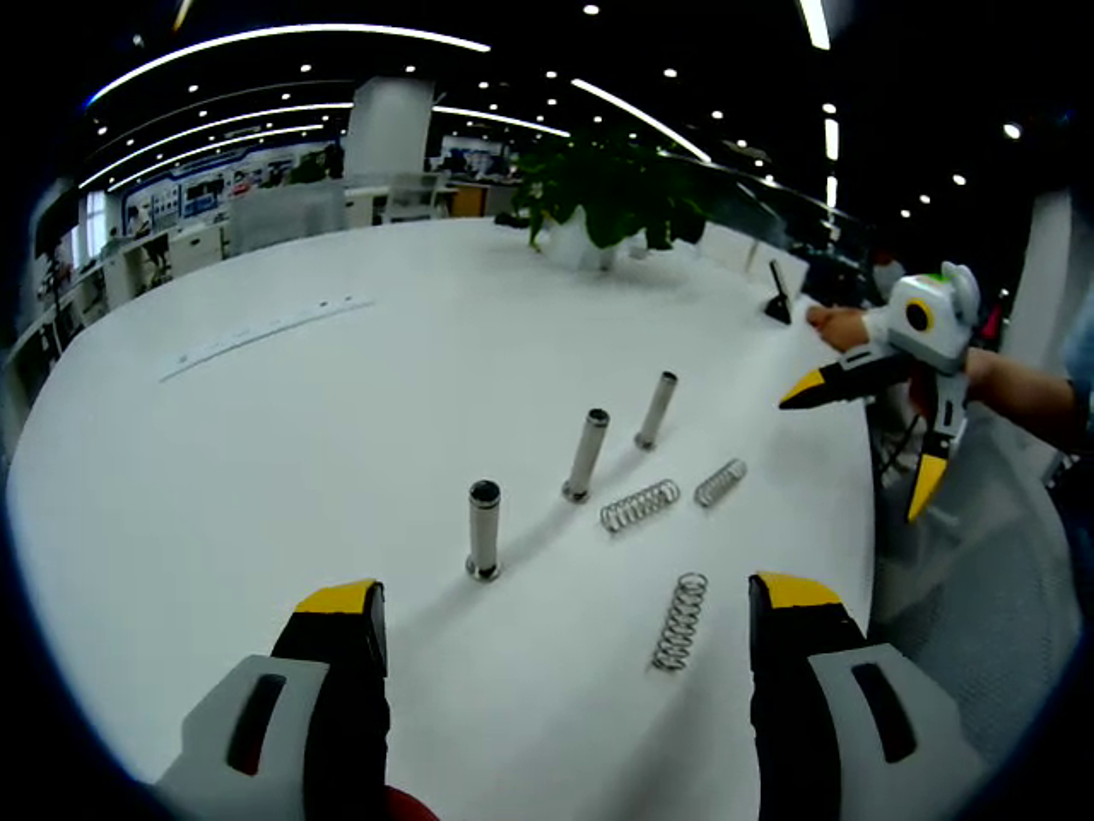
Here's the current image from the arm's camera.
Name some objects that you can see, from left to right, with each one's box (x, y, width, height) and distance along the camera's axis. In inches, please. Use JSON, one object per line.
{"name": "green potted plant", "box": [289, 151, 37, 34], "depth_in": 70.9}
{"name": "gray mesh chair", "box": [383, 174, 60, 50], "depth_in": 97.2}
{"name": "green potted plant", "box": [515, 135, 191, 135], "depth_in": 20.7}
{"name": "metal spring", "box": [600, 479, 80, 55], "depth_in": 7.9}
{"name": "metal spring", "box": [651, 573, 57, 99], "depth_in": 5.5}
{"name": "metal spring", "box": [694, 458, 53, 50], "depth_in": 9.3}
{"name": "black phone stand", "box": [764, 260, 27, 65], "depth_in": 29.7}

